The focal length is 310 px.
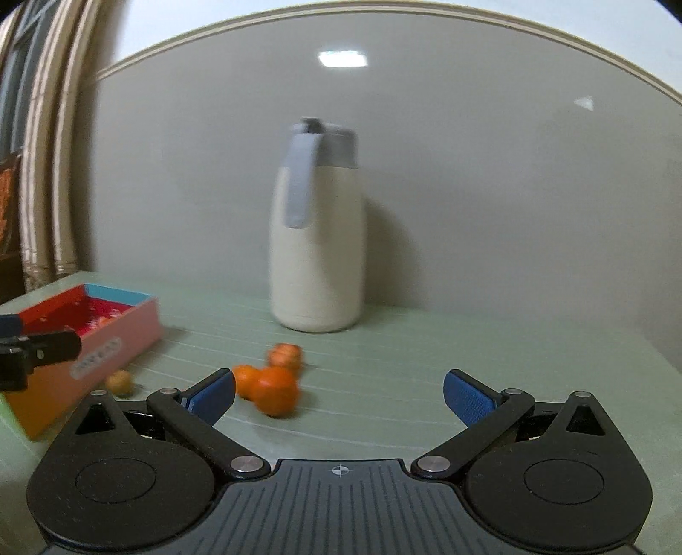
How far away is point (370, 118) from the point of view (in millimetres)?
459

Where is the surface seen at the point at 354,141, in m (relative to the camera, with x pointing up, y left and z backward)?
(0.196, -0.021, -0.374)

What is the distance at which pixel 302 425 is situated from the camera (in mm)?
249

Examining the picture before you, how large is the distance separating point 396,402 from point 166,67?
2.517ft

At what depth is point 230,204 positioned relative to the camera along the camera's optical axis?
55.1 centimetres

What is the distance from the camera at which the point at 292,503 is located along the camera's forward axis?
0.046 meters

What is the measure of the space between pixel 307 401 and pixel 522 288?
41.5 cm

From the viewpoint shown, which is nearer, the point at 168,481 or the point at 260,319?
the point at 168,481

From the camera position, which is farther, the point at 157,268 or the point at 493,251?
the point at 157,268

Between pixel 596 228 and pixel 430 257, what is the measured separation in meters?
0.327

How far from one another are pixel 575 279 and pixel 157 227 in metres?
0.834

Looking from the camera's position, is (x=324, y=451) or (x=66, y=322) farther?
(x=66, y=322)

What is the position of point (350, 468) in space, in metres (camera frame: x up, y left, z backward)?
(-0.034, -0.002, -0.057)

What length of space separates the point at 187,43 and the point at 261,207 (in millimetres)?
433

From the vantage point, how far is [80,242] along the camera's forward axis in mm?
667

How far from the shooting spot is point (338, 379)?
12.47 inches

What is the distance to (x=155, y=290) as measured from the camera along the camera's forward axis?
0.563 metres

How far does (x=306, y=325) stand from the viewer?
1.342 feet

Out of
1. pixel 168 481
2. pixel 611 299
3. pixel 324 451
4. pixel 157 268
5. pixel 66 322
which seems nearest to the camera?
pixel 168 481

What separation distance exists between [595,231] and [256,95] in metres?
0.657

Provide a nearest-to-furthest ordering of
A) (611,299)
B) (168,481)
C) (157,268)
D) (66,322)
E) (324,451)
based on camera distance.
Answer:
(168,481), (324,451), (66,322), (611,299), (157,268)

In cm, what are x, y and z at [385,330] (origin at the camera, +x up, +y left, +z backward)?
(-4.8, -6.6, -43.6)

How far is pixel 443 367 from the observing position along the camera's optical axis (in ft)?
1.119
